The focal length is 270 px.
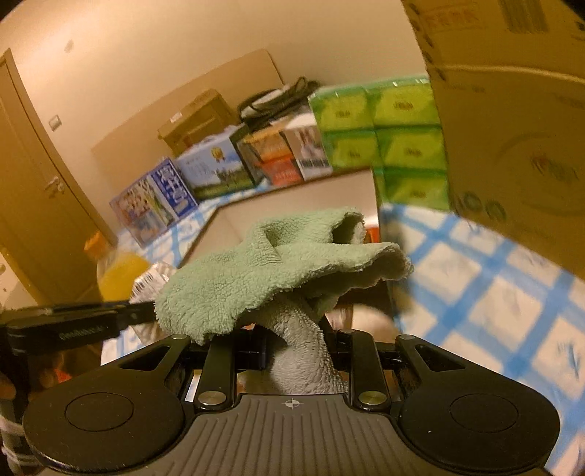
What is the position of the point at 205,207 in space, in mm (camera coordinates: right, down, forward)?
(-321, -171, 970)

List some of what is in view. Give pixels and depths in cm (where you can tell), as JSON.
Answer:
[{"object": "pale green fluffy cloth", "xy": [277, 271]}, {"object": "swab bag", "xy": [153, 278], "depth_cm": 23.1}]

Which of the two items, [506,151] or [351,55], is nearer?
[506,151]

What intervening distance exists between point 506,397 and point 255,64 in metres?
2.006

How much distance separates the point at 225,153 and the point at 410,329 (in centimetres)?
76.0

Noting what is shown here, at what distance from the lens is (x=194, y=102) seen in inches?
53.44

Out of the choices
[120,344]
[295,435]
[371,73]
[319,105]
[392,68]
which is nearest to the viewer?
[295,435]

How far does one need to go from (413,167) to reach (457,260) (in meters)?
0.192

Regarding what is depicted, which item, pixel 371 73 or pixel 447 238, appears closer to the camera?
pixel 447 238

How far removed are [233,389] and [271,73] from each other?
2002 mm

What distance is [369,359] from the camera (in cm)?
7.6

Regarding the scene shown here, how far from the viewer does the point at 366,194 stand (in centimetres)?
49.8

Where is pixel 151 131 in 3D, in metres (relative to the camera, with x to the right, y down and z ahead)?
(-0.878, -0.757, 1.422)

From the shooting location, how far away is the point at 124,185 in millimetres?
1491

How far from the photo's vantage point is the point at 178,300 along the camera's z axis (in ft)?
0.318

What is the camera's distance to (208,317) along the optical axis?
8.8 centimetres

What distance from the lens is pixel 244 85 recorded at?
5.129 feet

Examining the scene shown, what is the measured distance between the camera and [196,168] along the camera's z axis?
36.21 inches
